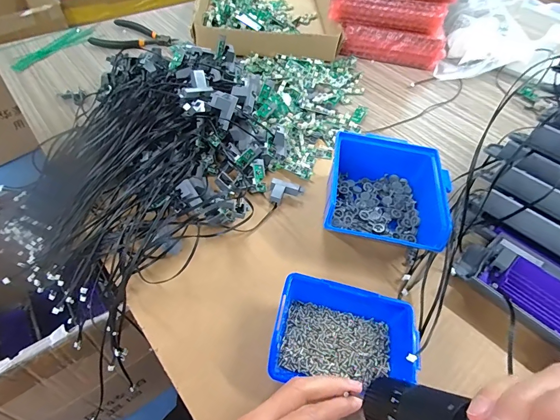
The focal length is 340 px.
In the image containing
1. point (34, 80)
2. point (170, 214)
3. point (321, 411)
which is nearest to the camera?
point (321, 411)

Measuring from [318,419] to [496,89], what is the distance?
2.193ft

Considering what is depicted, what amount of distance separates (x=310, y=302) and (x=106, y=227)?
0.218m

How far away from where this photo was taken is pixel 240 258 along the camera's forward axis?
353 millimetres

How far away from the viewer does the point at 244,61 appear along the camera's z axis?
601mm

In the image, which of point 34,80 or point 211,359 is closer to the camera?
point 211,359

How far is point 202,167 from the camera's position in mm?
399

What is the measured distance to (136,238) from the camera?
329mm

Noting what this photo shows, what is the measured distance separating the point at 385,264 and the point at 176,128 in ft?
0.926

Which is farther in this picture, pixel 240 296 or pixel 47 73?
pixel 47 73

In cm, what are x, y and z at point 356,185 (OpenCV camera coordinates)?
(9.5, -3.0, 43.0)

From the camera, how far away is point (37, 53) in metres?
0.564

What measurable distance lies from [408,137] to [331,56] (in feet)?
0.773

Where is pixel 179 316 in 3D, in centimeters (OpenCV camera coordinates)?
(-9.4, 10.0, 30.8)

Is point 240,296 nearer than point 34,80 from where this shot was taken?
Yes

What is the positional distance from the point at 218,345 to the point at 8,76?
1.883 feet

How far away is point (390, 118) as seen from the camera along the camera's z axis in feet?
1.824

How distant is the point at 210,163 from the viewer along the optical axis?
0.412 metres

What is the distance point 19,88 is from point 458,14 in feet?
2.826

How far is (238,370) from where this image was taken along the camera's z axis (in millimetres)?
286

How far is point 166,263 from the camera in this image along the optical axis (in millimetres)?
339

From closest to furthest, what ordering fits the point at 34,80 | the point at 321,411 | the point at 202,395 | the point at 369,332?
the point at 321,411 < the point at 202,395 < the point at 369,332 < the point at 34,80

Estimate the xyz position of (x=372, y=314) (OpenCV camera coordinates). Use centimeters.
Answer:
(8.4, 9.6, 31.5)
